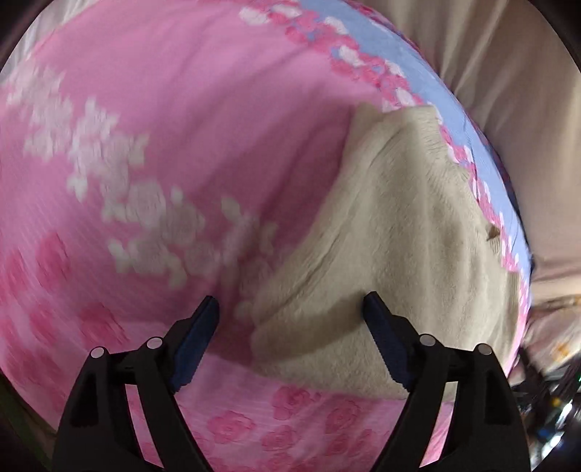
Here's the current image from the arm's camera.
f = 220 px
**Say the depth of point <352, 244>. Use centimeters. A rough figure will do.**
Point <352, 244> appears at a camera distance of 11 cm.

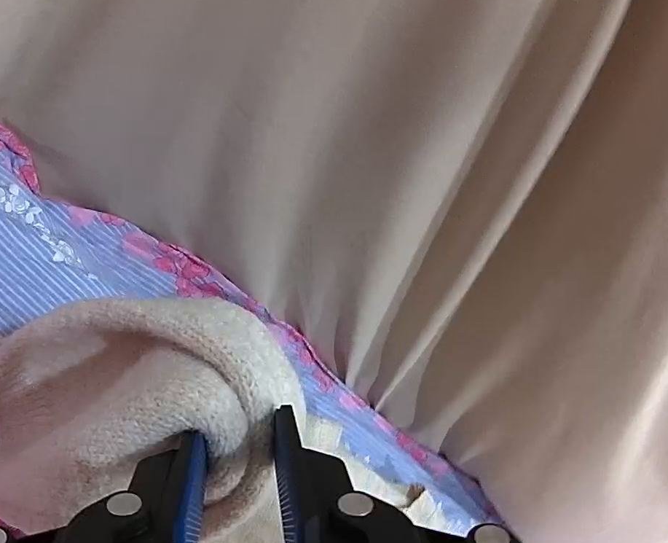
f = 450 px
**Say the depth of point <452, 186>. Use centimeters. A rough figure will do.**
Point <452, 186> appears at a camera distance of 36 cm.

